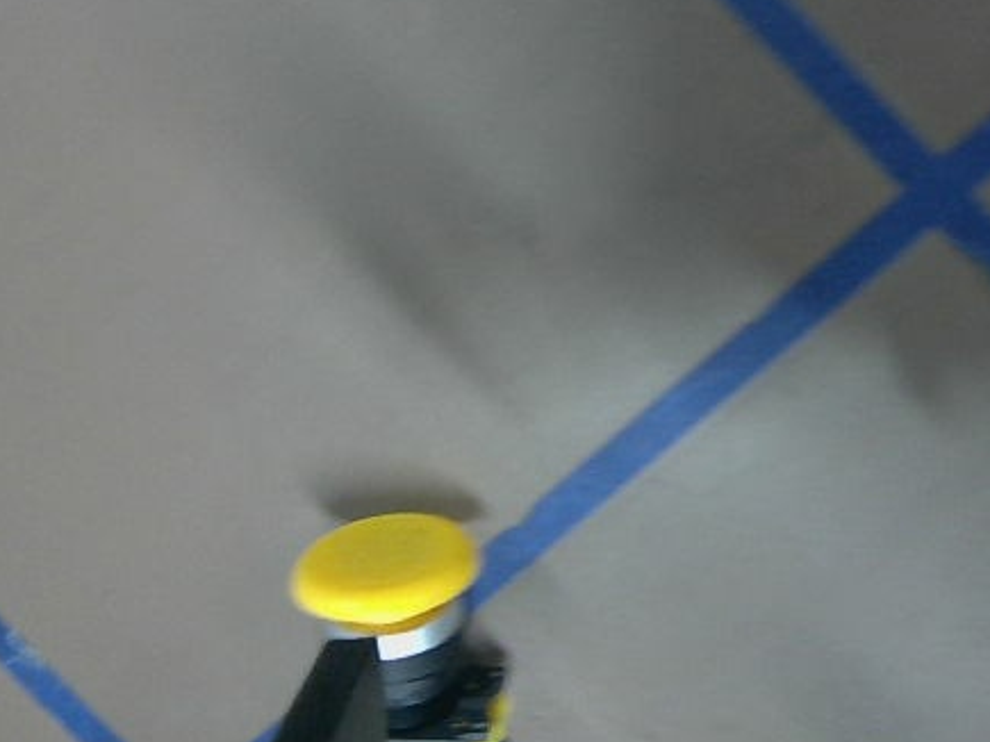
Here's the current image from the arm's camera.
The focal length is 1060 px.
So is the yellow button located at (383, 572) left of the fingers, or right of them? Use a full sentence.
Aligning the TCP with the yellow button located at (383, 572) requires a shift to the left.
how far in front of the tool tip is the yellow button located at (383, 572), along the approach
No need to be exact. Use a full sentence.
Ignoring sideways offset, the yellow button located at (383, 572) is ahead of the fingertips along the gripper's axis by 0.06 meters.
